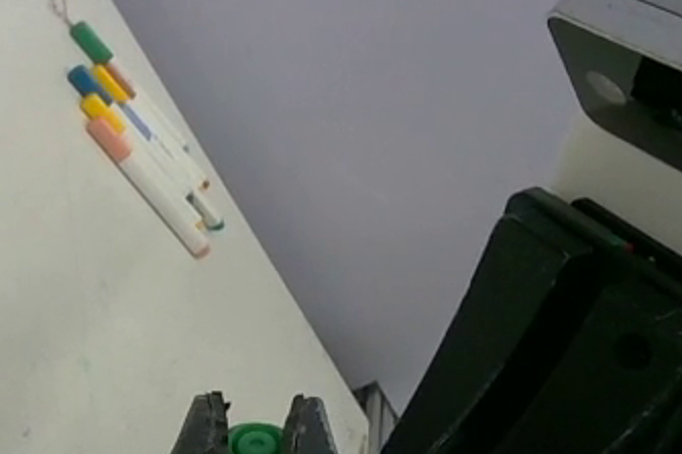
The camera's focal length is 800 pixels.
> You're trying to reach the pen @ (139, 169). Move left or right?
left
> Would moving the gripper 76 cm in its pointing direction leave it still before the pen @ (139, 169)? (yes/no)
no
